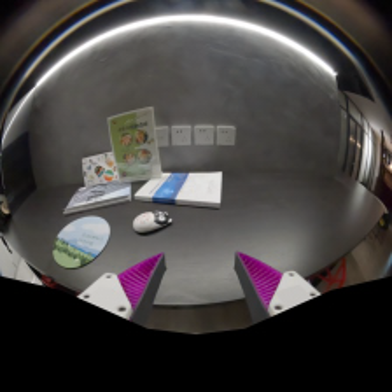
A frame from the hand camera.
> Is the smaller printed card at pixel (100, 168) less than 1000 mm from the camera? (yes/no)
yes
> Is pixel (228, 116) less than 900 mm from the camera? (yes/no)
yes
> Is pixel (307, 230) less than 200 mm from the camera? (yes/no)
no
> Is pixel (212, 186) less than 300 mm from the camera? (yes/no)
no
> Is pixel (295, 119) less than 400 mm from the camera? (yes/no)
no
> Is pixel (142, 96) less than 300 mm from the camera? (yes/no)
no
